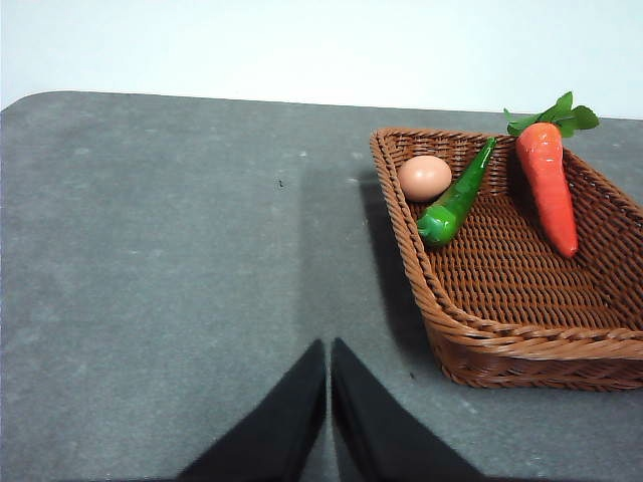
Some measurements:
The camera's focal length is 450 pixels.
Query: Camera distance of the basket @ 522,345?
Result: Roughly 21.6 centimetres.
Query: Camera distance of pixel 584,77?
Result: Roughly 77.0 centimetres.
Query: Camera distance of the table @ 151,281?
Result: Roughly 33.4 centimetres.
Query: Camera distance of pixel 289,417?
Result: Roughly 8.3 centimetres.
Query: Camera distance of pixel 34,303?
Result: Roughly 30.6 centimetres.
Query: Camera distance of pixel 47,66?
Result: Roughly 67.3 centimetres.
